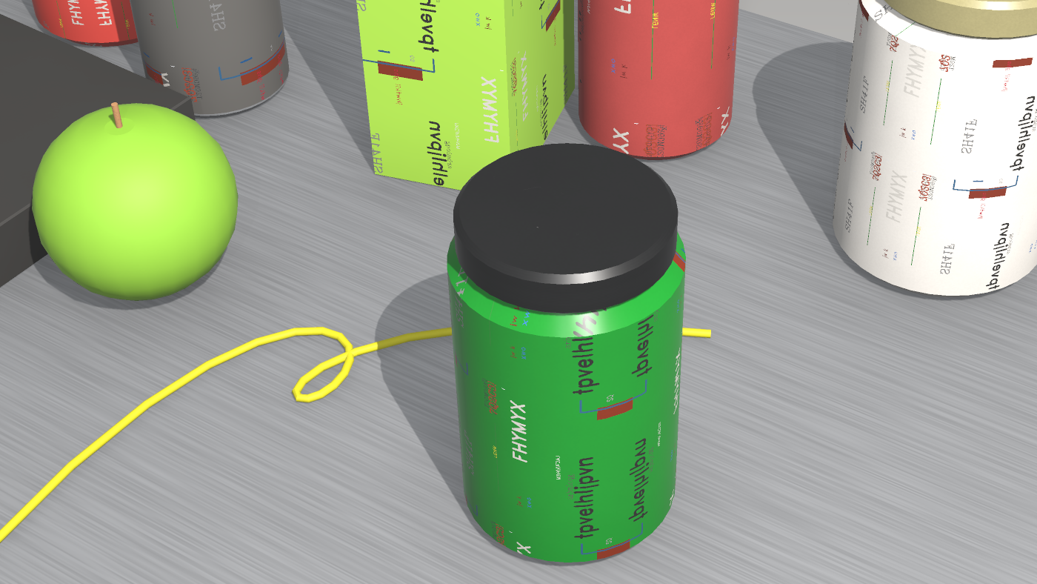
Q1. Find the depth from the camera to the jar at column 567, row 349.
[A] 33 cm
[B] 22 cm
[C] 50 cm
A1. [C] 50 cm

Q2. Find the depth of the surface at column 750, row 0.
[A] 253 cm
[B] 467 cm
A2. [A] 253 cm

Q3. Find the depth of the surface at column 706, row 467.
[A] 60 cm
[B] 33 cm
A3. [A] 60 cm

